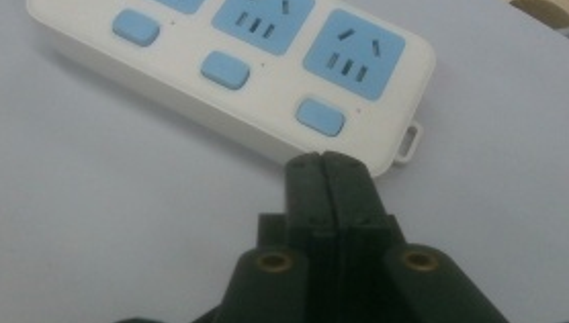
Is distance camera to the white power strip at (240, 48) smaller than 7cm?
No.
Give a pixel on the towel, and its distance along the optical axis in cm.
I don't see the towel anywhere in the frame.
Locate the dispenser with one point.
No dispenser in view, so I can't say.
